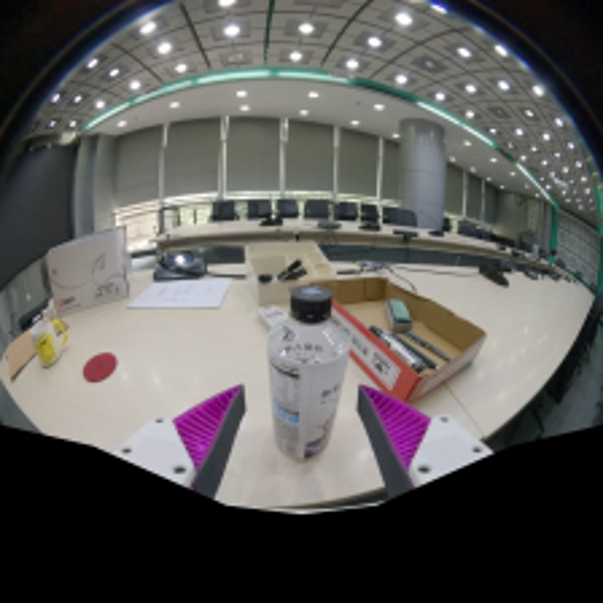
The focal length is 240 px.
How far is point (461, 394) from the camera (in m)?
0.297
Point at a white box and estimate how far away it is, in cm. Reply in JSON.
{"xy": [262, 259], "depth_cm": 64.6}
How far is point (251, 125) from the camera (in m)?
4.078
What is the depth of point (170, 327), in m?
0.463
